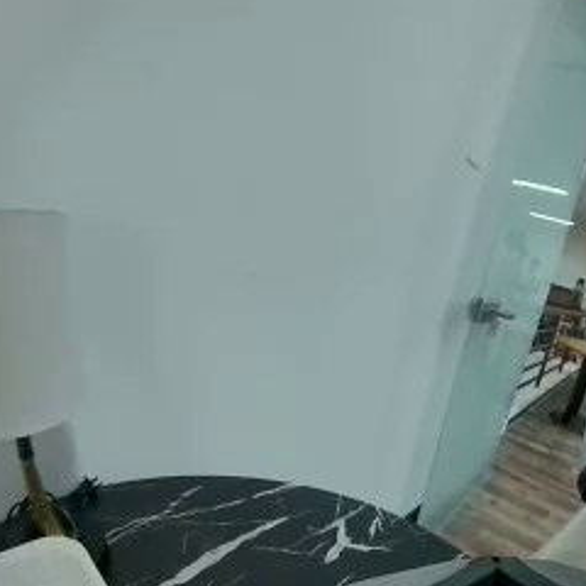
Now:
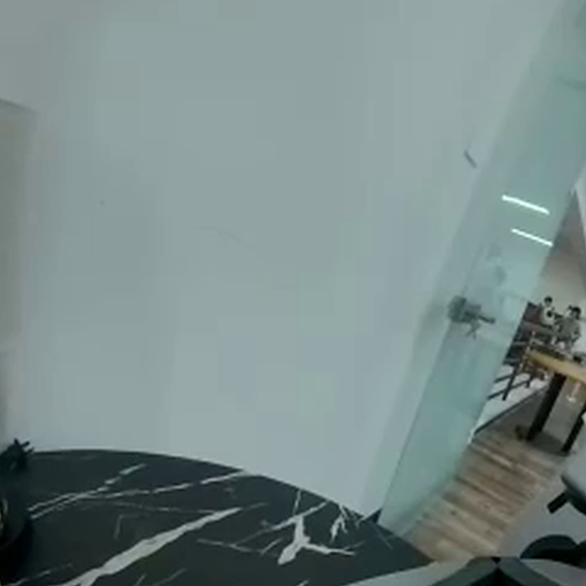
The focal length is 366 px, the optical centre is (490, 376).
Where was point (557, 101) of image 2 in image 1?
[555, 90]
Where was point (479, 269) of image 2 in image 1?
[497, 261]
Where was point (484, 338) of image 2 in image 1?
[508, 330]
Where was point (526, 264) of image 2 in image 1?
[547, 246]
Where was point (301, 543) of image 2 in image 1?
[343, 543]
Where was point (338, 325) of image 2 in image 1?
[363, 340]
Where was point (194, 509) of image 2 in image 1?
[249, 520]
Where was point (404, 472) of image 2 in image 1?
[440, 468]
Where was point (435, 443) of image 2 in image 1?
[468, 436]
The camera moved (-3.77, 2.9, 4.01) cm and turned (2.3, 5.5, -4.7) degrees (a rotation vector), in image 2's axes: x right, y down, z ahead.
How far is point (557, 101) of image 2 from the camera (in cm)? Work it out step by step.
Same point in image 1: (555, 90)
Lens distortion: too large to triangulate
Estimated depth ~ 113.9 cm
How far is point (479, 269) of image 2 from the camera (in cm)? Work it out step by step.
Same point in image 1: (497, 261)
Lens distortion: small
Corrected for the turn = (497, 261) rotated by (-2.3, -5.5, 4.7) degrees = (471, 276)
Shift in x = 471 - 479 = -8 px, too small to triangulate
Estimated depth ~ 108.4 cm
